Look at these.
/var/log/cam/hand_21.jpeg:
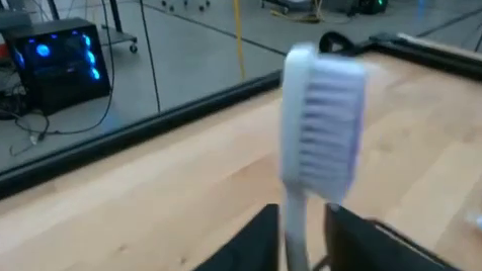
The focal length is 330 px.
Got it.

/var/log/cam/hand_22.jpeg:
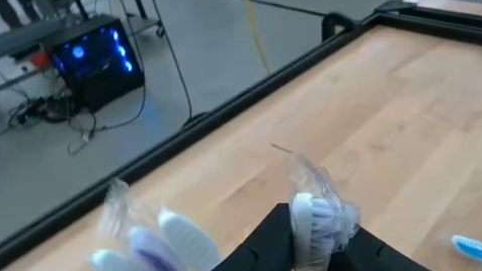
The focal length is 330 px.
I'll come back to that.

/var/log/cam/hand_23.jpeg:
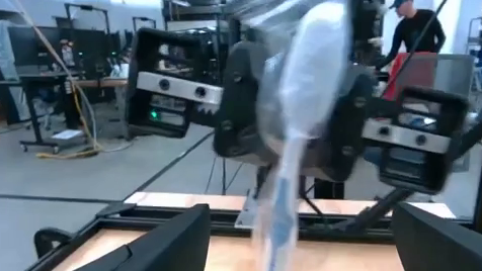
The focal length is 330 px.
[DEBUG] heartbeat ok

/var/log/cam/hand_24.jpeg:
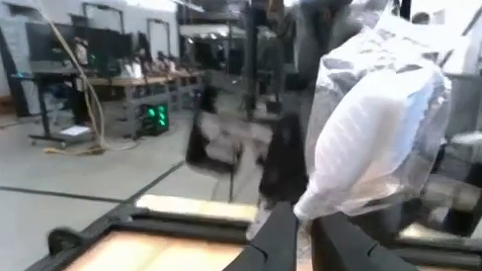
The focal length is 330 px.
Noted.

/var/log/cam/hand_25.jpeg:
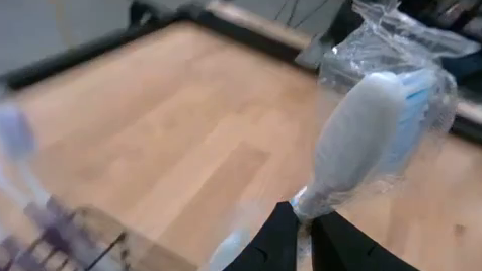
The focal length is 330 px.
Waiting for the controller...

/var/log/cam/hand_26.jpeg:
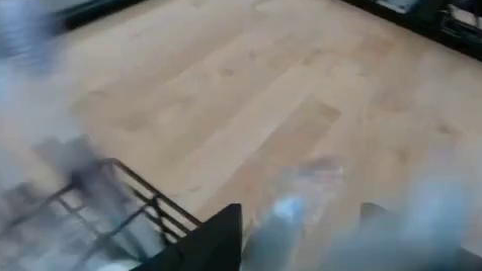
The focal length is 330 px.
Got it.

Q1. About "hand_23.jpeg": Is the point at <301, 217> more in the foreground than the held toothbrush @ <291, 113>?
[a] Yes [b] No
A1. b

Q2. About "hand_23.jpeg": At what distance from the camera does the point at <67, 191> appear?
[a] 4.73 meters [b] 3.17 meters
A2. b

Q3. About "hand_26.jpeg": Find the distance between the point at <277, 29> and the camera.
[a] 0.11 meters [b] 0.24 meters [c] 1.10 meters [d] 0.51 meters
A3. d

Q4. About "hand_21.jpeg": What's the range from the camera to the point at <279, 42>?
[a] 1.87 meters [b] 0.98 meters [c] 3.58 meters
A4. c

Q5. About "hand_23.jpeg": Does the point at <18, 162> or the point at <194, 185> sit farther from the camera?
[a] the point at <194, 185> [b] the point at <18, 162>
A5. b

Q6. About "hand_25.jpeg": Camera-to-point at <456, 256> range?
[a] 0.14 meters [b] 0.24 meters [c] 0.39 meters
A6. c

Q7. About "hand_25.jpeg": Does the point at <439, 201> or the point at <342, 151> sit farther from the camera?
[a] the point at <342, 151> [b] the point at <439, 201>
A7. b

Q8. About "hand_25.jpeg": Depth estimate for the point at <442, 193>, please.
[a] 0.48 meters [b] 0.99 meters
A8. a

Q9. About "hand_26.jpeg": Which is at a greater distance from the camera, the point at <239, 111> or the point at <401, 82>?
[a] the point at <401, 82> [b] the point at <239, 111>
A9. a

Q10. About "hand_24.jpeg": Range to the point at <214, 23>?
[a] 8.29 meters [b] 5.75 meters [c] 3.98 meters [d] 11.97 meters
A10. b

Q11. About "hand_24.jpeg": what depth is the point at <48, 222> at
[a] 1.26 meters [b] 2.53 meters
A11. b

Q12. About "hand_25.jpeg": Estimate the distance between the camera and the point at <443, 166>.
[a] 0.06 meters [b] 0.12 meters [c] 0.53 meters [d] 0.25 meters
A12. c

